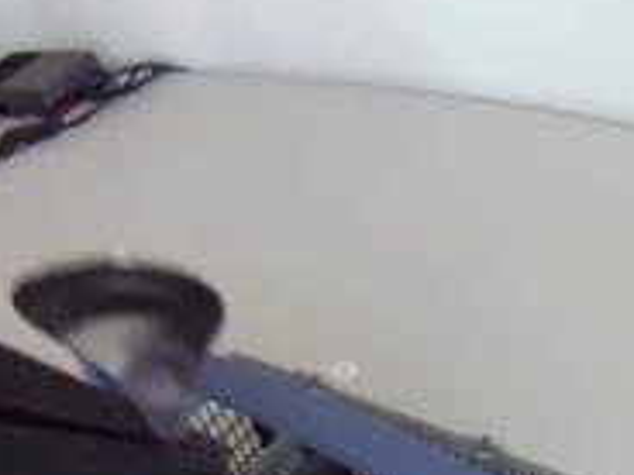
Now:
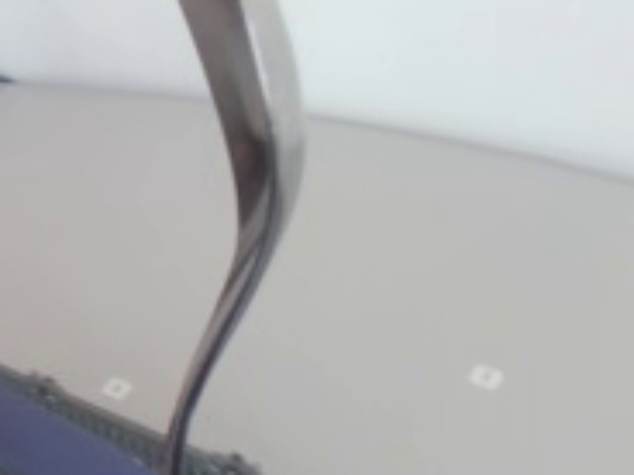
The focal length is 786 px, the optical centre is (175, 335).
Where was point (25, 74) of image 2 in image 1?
[204, 63]
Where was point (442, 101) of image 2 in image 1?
[608, 84]
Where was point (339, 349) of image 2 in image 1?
[537, 327]
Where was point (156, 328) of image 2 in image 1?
[373, 312]
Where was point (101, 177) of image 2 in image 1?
[298, 166]
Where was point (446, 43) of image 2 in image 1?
[608, 30]
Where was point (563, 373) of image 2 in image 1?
out of view
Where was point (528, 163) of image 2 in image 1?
out of view
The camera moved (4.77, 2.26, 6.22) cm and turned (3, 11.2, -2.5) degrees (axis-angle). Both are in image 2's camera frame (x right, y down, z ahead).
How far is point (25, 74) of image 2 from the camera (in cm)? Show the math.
Match in image 1: (204, 63)
Lens distortion: too large to triangulate
Depth ≈ 99.3 cm
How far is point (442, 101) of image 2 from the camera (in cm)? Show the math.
Match in image 1: (608, 84)
Lens distortion: too large to triangulate
Depth ≈ 65.5 cm
